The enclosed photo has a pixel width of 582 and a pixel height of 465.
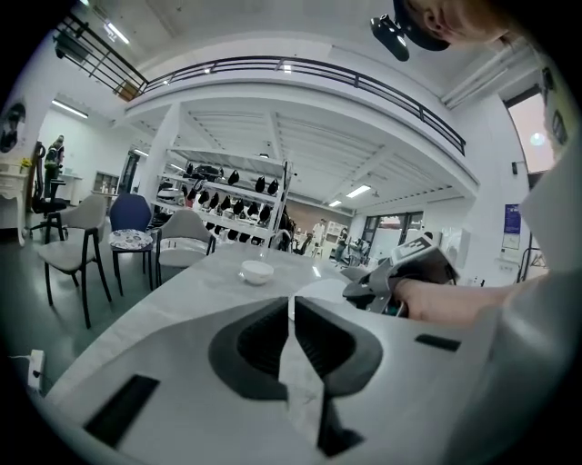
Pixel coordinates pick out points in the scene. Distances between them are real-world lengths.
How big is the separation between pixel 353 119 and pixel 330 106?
1.019ft

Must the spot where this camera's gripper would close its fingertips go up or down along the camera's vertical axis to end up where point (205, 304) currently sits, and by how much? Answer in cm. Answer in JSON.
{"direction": "down", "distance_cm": 9.8}

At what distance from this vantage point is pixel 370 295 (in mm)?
183

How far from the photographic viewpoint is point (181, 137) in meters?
2.782

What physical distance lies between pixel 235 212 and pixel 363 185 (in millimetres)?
2864

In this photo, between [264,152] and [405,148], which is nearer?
[405,148]

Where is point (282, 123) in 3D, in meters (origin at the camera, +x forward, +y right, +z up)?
(2.037, -0.169, 1.925)

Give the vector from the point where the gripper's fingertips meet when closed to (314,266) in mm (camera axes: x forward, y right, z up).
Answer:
(671, 122, -148)

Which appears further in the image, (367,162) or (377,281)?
(367,162)

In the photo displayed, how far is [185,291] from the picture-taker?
251 millimetres

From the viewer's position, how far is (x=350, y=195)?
12.619 feet

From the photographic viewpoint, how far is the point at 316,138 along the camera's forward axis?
2.254 m

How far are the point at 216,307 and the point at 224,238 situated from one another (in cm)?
203.6

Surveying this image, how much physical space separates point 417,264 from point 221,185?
1.750 meters

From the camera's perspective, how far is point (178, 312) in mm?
186

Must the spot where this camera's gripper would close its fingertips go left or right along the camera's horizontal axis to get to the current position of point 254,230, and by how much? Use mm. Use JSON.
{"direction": "left", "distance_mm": 443}

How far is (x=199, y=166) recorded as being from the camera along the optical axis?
1.479m

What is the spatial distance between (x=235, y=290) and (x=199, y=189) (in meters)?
1.566

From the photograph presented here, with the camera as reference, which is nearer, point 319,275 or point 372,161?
point 319,275

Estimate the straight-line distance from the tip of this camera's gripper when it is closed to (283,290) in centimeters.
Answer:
32.4

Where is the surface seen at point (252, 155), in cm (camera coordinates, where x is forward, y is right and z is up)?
(143.3, -45.7, 88.5)

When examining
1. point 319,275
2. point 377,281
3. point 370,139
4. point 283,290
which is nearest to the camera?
point 377,281

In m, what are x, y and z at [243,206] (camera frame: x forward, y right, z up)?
(2.117, -0.783, 0.412)

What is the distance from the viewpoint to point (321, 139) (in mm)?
2247

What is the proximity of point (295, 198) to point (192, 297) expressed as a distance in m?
4.708

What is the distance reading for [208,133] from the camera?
269.9 centimetres

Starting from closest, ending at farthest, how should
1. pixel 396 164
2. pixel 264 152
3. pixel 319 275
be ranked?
pixel 319 275
pixel 396 164
pixel 264 152
